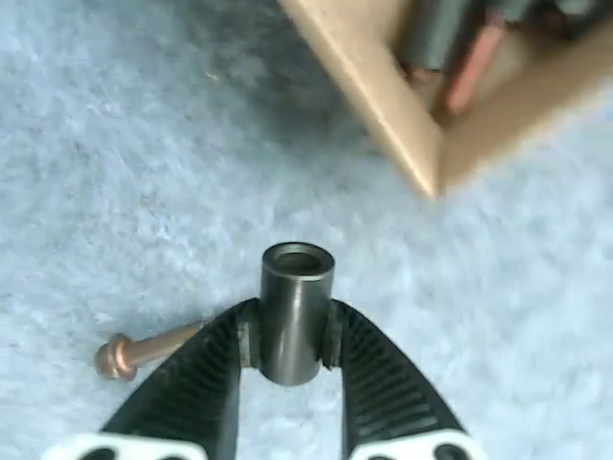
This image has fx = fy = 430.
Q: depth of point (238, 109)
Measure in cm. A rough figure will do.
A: About 16 centimeters from the camera.
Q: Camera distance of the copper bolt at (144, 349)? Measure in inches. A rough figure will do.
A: It's about 7 inches away.
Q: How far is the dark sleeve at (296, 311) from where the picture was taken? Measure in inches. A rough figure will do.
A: Roughly 4 inches.
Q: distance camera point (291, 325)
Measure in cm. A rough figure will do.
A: That's 11 centimeters.
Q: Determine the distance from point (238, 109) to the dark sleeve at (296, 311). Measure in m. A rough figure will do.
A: My estimate is 0.08 meters.
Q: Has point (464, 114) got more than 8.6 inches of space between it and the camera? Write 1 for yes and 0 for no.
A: 0
